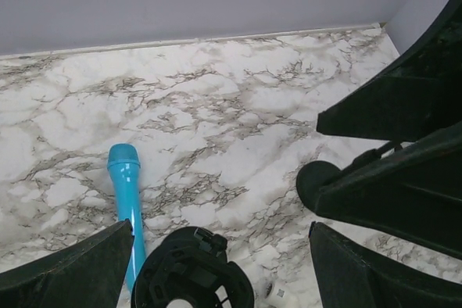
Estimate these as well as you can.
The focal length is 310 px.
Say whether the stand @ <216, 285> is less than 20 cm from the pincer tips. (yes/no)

yes

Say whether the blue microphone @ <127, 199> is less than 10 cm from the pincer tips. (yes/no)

no

